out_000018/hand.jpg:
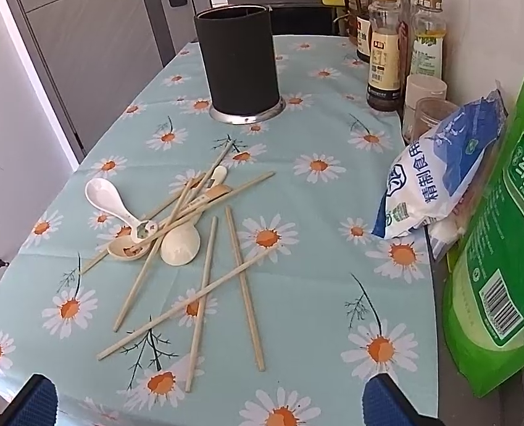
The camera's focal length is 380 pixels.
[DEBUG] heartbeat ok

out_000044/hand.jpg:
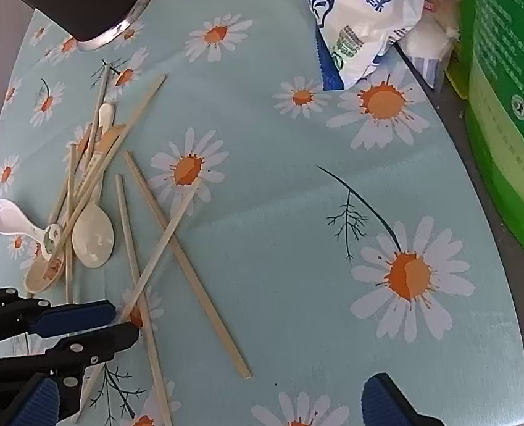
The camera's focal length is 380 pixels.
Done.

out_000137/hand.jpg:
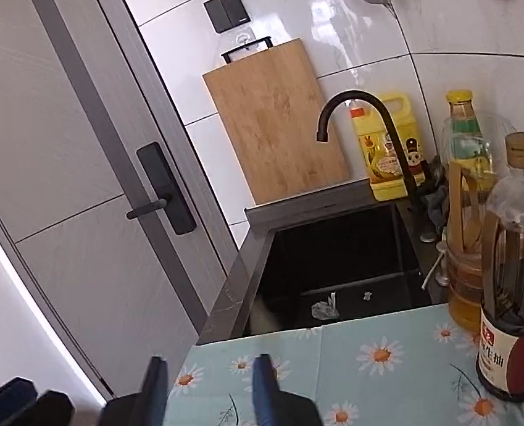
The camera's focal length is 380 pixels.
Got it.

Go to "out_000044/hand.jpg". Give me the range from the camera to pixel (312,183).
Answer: 214 millimetres.
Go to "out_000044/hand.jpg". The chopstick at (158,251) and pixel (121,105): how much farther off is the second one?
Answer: 81 millimetres.
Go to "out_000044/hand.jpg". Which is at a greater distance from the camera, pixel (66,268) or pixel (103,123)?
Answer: Pixel (103,123).
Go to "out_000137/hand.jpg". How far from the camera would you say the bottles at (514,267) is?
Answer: 277 millimetres.
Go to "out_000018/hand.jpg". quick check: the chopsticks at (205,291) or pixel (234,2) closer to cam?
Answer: The chopsticks at (205,291).
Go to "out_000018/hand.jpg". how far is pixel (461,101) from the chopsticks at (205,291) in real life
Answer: 386 millimetres.
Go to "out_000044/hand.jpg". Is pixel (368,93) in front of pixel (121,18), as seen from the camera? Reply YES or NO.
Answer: YES.
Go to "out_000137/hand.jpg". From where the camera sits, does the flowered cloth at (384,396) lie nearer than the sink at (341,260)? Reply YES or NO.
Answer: YES.
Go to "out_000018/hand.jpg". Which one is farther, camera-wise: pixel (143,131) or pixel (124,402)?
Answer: Pixel (143,131).
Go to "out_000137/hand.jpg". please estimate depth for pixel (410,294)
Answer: 818 millimetres.
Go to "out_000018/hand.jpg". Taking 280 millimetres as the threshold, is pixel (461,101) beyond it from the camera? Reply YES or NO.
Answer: YES.
